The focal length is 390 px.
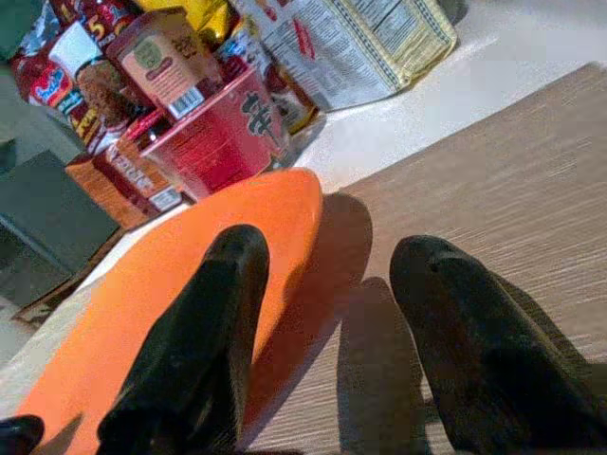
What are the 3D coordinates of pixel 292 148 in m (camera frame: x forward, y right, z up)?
(0.345, -0.009, 0.068)

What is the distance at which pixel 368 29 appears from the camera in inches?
11.19

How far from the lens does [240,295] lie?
7.4cm

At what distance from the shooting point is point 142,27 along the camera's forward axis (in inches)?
11.55

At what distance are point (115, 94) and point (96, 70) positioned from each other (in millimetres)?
33

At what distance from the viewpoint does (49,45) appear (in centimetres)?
42.0

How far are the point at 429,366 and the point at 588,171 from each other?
0.271 ft

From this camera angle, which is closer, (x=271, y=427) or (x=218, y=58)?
(x=271, y=427)

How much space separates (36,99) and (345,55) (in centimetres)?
39.4

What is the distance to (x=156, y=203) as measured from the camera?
0.511 m

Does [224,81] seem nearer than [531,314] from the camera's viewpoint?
No

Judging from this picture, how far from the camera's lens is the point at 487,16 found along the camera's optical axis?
0.996 ft

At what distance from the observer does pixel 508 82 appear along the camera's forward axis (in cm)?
20.1

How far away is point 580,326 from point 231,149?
26.2 centimetres

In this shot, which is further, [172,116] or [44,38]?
[44,38]

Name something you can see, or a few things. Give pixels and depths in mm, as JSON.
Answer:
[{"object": "placemat", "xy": [531, 189], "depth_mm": 127}]

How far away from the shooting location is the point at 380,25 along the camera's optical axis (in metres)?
0.288

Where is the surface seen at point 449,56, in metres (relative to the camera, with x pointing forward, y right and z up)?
(0.304, 0.118, 0.134)
